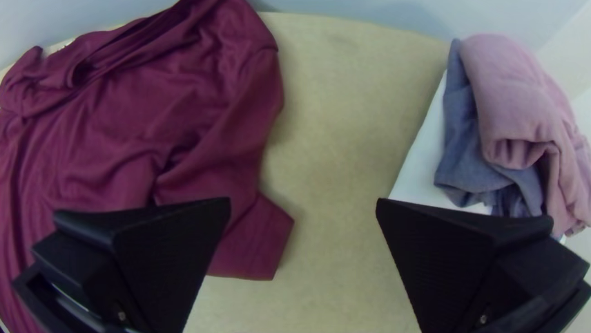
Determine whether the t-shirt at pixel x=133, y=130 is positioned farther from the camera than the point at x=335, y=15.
nope
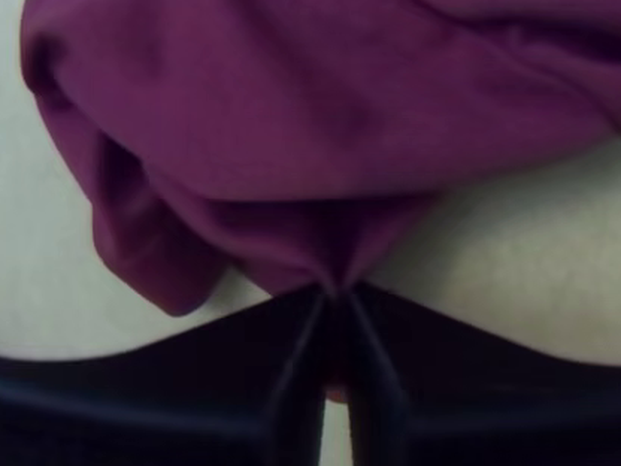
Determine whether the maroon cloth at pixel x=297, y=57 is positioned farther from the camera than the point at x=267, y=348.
yep
